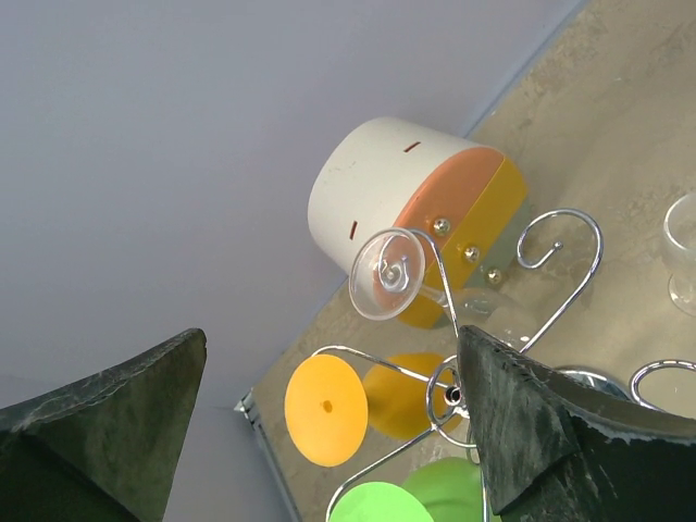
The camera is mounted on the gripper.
Measured from the camera, the spot at pixel column 378, row 283 is 31 cm away.
The camera is separated from the spot at pixel column 109, row 338 by 64 cm.
In this image, the depth of the spot at pixel column 623, row 372 is roughly 48 cm.
The picture puts the spot at pixel column 539, row 298 at a depth of 57 cm.
Of the spot at pixel column 110, row 412 and the spot at pixel column 376, row 352, the one in front from the camera's view is the spot at pixel column 110, row 412.
